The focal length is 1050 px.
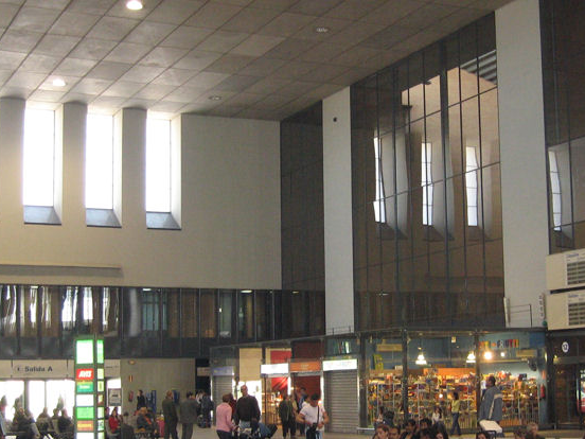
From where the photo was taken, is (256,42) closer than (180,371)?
Yes

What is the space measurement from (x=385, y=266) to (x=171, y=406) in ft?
36.3

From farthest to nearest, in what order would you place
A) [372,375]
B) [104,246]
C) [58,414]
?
[104,246] > [58,414] > [372,375]

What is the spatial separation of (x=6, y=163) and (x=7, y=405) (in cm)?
940

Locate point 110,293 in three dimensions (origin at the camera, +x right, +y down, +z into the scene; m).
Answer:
(-7.02, 2.86, 41.33)

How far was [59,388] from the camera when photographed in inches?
1625

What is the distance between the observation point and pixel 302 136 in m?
42.1

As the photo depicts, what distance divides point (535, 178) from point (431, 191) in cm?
521

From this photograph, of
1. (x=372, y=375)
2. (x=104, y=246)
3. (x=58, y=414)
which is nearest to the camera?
(x=372, y=375)

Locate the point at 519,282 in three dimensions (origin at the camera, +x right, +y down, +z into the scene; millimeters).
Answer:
(6410, 1774, 29355)

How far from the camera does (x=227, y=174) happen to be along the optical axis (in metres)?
42.6

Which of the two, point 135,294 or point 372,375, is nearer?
point 372,375

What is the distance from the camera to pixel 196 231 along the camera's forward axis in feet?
138

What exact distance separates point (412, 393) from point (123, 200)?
18.0 meters

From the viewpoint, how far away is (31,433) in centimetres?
3183

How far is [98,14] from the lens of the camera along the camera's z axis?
3044cm

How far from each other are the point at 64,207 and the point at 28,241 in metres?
1.83

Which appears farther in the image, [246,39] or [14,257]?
[14,257]

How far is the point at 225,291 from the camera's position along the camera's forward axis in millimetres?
42933

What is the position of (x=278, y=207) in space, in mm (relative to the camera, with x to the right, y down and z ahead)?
(-575, -493, 43393)

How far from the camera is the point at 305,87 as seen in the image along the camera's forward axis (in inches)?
1516

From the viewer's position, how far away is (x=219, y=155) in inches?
1674

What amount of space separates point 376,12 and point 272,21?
305 cm
